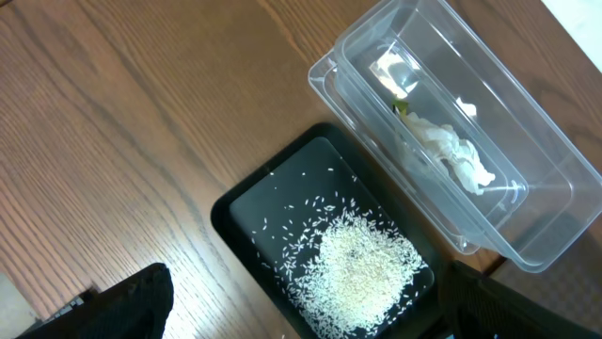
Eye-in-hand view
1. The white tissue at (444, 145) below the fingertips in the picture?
no
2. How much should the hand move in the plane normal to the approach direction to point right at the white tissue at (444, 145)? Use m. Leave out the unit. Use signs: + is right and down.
(0.166, 0.059)
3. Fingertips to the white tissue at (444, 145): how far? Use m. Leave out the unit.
0.317
